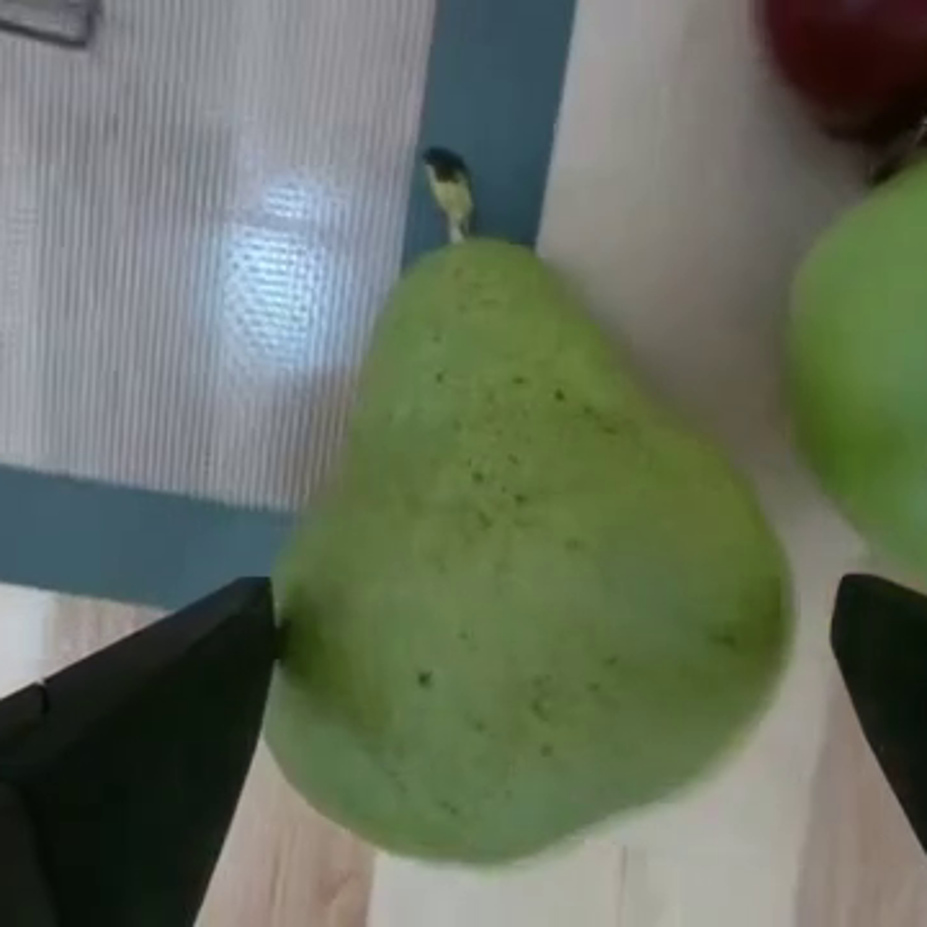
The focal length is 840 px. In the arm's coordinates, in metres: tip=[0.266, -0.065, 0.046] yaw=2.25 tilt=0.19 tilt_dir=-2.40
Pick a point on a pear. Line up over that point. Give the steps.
Pear: at (524, 580)
Going straight down, the gripper lands at: (555, 616)
Gap right in the image ≈ -0.005 m
Gap up in the image ≈ 0.009 m
Image right, in the arm's axes = (cos(yaw), sin(yaw)) = (cos(2.25), sin(2.25)) = (-0.628, 0.778)
Image up, in the arm's axes = (-sin(yaw), cos(yaw)) = (-0.778, -0.628)
Move = gap right · image right + gap up · image up = -0.005 · (-0.628, 0.778) + 0.009 · (-0.778, -0.628) = (-0.004, -0.010) m
Target = tip + move = (0.266, -0.065) + (-0.004, -0.010) = (0.262, -0.075) m
Distance to move = √((-0.004)² + (-0.010)²) = 0.011 m
Lined up to begin with (within 0.02 m)? 0.011 < 0.02, so yes
